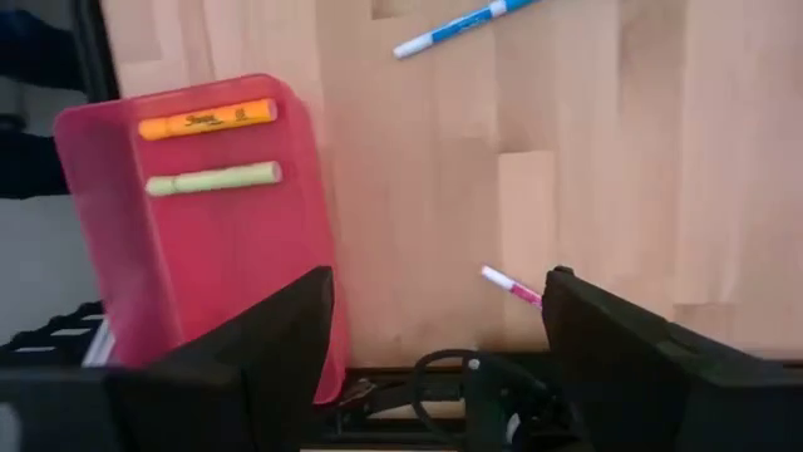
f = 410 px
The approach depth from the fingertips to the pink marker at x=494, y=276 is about 20.4 centimeters.
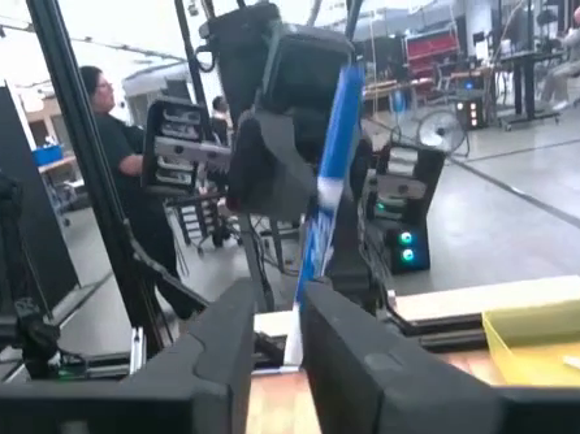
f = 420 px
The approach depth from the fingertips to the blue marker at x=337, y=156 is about 10.8 centimeters.
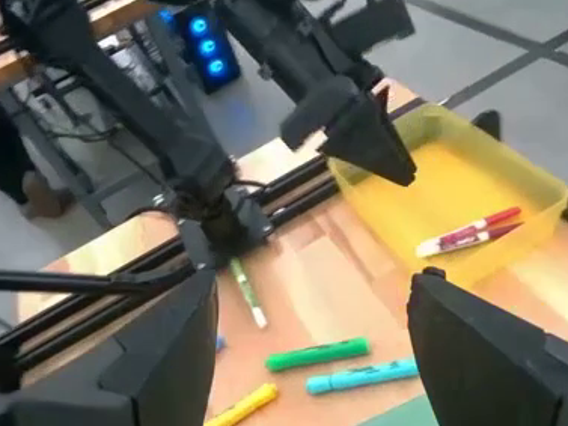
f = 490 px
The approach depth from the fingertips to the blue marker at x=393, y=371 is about 32.9 centimeters.
